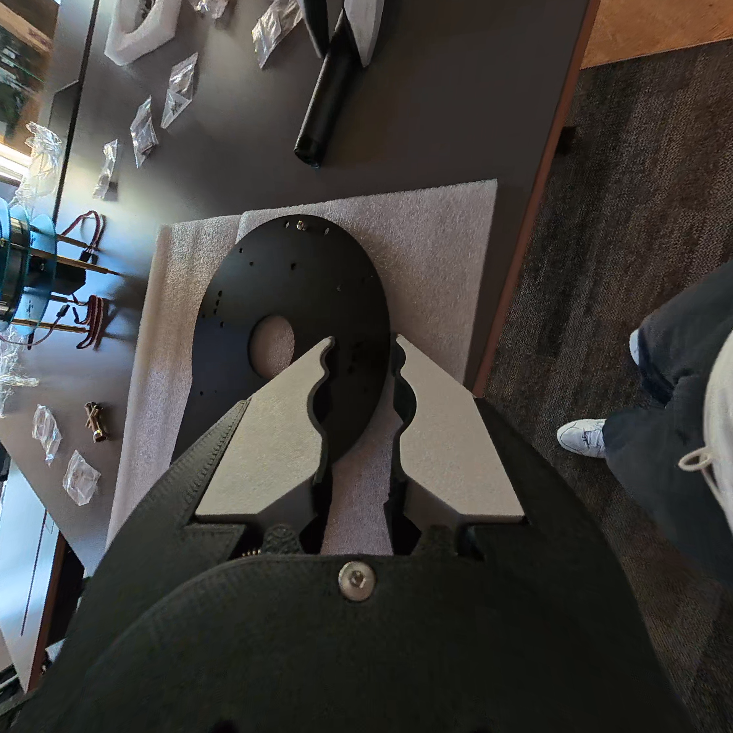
Could you check which is nearer to the camera, the dark table near (x=436, y=118) or pixel (x=192, y=86)? Answer in a sentence.
Answer: In this photo, of the dark table near (x=436, y=118) and pixel (x=192, y=86), the one closer to the camera is the dark table near (x=436, y=118).
Could you check which is nearer to the camera, the grey foam sheet near (x=436, y=246) or the black tube near (x=325, y=99)? Answer in a sentence.
Answer: In this photo, of the grey foam sheet near (x=436, y=246) and the black tube near (x=325, y=99), the one closer to the camera is the grey foam sheet.
Could you check which is nearer to the camera, pixel (x=655, y=36) or the black round plate near (x=293, y=317)? Answer in a sentence.
Answer: In this photo, of pixel (x=655, y=36) and the black round plate near (x=293, y=317), the one closer to the camera is the black round plate near (x=293, y=317).
